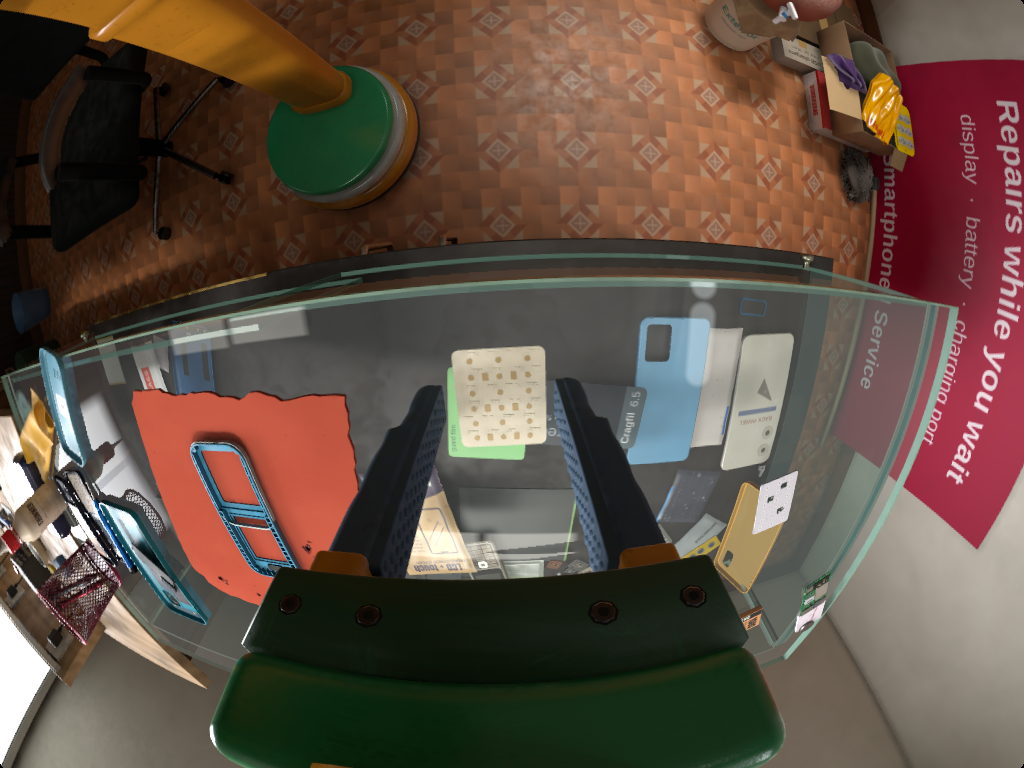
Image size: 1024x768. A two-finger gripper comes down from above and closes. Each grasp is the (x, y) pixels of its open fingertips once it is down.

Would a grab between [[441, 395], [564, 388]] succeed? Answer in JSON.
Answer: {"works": true}

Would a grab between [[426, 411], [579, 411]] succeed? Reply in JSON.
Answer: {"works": true}

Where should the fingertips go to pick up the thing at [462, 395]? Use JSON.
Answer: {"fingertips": [[441, 376], [560, 372]]}

